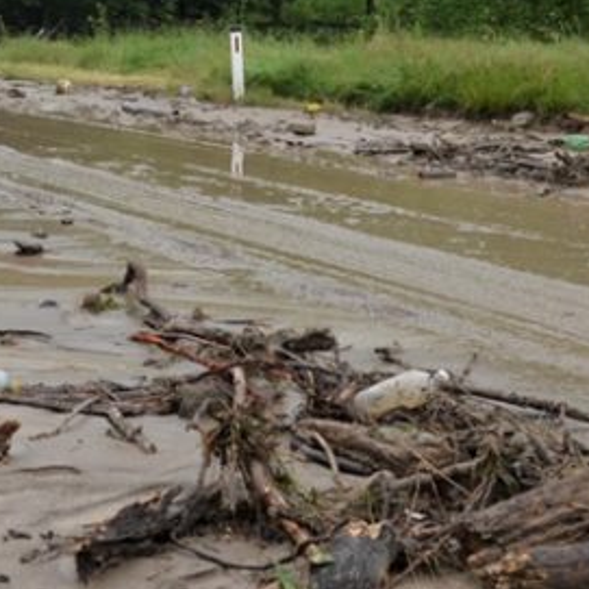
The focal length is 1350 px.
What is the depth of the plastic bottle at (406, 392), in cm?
518.0
